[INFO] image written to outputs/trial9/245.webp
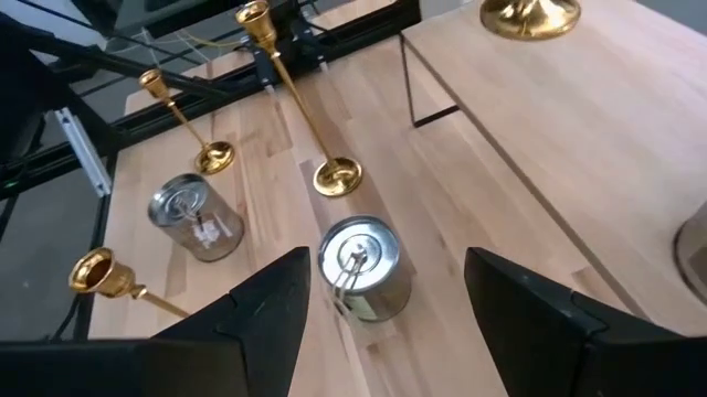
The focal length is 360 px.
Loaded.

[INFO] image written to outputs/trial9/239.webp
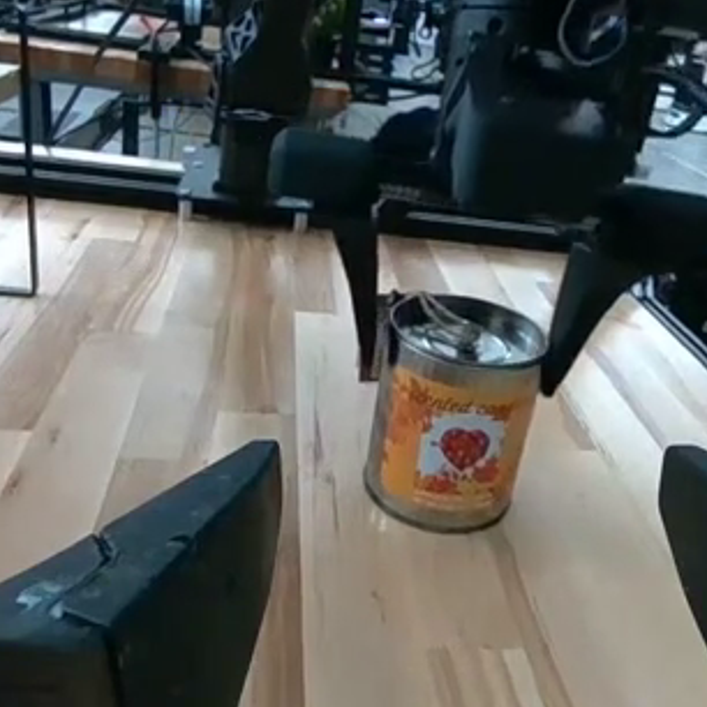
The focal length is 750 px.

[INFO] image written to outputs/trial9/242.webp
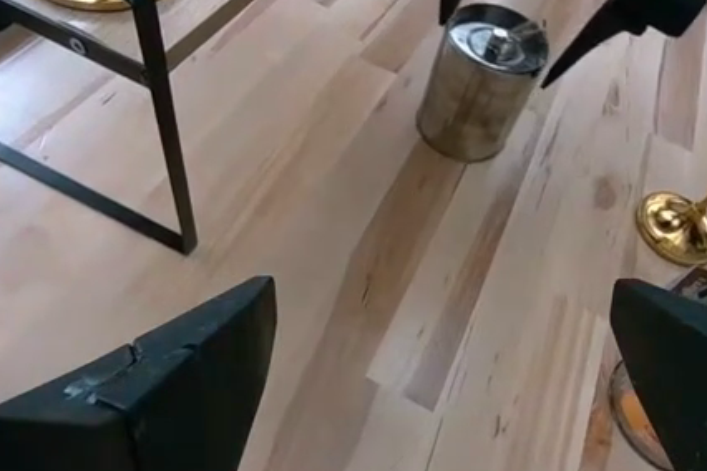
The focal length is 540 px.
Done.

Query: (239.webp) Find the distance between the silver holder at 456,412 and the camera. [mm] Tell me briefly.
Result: 333 mm from the camera.
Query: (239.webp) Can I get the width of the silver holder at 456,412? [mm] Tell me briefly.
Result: roughly 74 mm
